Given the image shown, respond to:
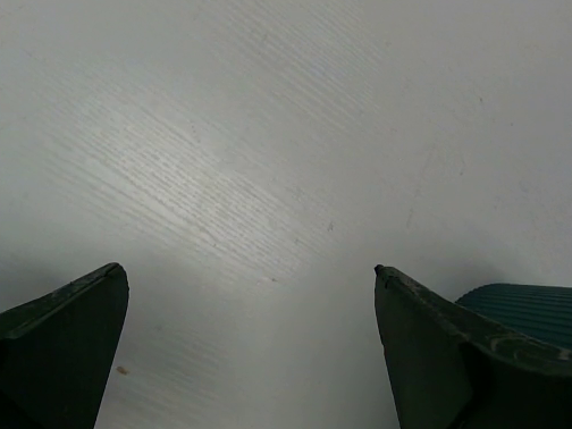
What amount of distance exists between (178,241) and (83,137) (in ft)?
0.246

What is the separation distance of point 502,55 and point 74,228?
338 mm

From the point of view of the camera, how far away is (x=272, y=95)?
10.90 inches

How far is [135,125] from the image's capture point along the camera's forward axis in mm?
242

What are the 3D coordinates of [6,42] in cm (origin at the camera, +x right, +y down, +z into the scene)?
(-14.0, -8.6, 21.6)

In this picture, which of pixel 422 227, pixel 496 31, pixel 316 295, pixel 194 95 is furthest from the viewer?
pixel 496 31

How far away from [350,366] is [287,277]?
0.077 metres

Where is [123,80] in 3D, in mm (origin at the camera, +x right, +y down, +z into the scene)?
(-89, -73, 239)

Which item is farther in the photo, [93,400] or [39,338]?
[93,400]

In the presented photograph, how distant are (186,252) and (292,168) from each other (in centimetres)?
8.4

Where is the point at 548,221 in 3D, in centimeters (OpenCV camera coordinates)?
(22.0, 0.6, 38.1)

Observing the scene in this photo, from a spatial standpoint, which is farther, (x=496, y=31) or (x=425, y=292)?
(x=496, y=31)

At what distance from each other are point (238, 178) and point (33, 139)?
0.112 metres

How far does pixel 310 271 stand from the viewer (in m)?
0.286

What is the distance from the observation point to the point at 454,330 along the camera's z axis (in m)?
0.090

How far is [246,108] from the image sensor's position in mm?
269

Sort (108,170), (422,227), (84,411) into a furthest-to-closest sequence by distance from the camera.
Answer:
(422,227), (108,170), (84,411)

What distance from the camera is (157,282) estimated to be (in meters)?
0.246

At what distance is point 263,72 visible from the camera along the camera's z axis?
0.900ft

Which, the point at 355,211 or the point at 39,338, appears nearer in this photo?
the point at 39,338

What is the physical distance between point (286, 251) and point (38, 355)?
19.7 cm

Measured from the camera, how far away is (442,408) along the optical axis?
9.2cm

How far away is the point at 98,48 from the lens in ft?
0.769
